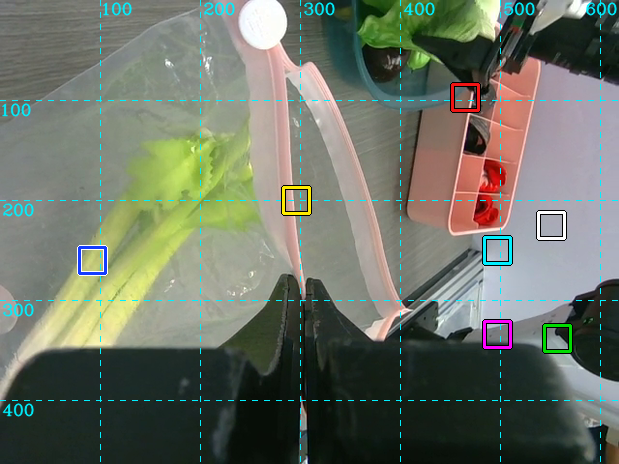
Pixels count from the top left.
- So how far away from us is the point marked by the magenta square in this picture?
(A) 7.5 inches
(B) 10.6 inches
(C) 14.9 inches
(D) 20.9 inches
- D
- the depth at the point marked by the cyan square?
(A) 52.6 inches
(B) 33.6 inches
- B
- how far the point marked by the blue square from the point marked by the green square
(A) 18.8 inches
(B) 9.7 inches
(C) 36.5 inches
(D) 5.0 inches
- A
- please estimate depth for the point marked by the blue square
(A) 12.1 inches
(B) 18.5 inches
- A
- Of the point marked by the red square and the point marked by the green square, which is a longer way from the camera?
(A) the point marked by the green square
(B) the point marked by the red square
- B
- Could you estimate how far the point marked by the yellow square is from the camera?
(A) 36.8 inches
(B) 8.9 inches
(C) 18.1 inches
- C
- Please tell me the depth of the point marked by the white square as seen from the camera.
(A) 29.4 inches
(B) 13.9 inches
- A
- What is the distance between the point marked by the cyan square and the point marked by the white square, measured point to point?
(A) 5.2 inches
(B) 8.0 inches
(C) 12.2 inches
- A
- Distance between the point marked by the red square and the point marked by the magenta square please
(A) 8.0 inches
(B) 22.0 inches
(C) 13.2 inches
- C
